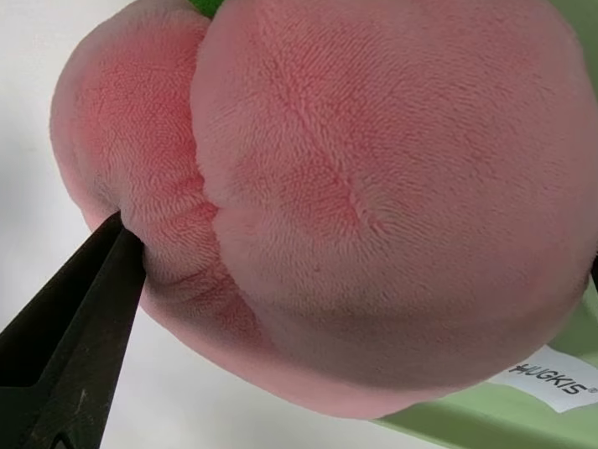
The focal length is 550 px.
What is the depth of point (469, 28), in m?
0.071
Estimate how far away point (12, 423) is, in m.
0.066
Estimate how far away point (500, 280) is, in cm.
7.8
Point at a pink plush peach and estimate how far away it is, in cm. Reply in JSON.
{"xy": [338, 143], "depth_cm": 7.1}
